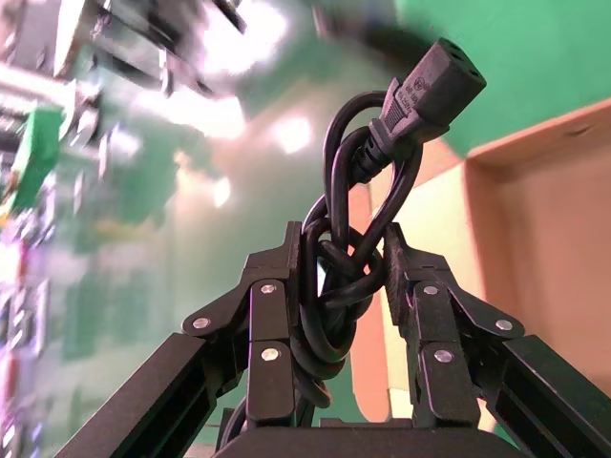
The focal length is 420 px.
Measured from the camera, the farther of the spot at pixel (x=525, y=153) and the spot at pixel (x=389, y=396) is the spot at pixel (x=389, y=396).
Of the spot at pixel (x=577, y=148) and the spot at pixel (x=372, y=340), the lower depth value goes to the spot at pixel (x=577, y=148).
The z-distance from the camera to the spot at pixel (x=490, y=179) is 39.3 centimetres.
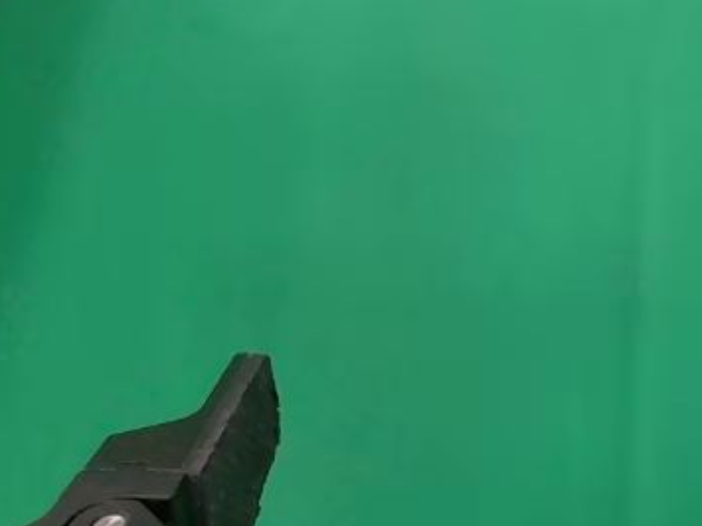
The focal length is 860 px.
The z-distance from the camera to the spot at pixel (x=453, y=234) is 32.1 centimetres.
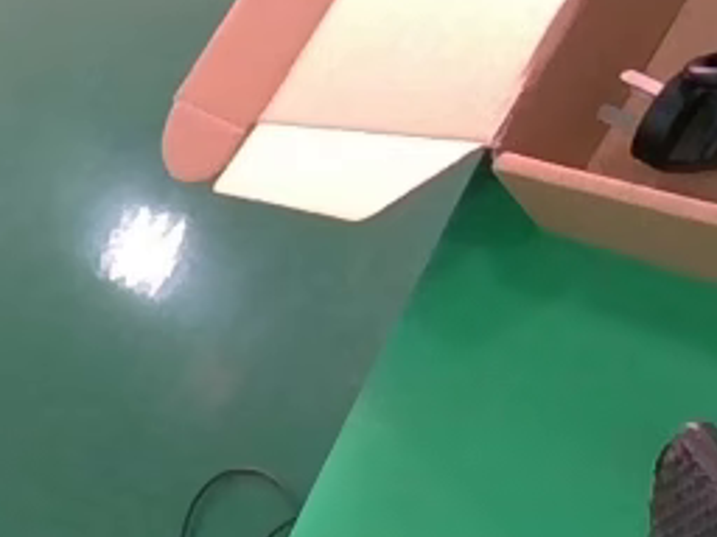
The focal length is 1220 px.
The z-distance from the camera to the spot at pixel (x=684, y=406) is 43.4 centimetres.
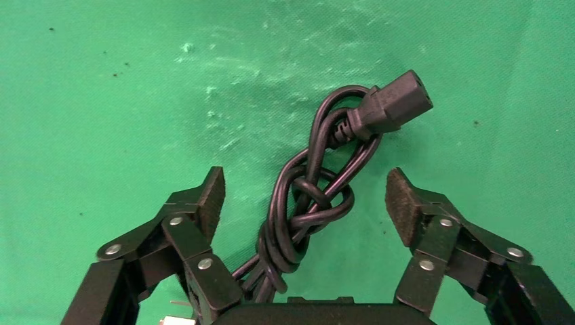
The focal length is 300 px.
The z-distance from the camera to the spot at pixel (x=114, y=80) is 18.6 centimetres.
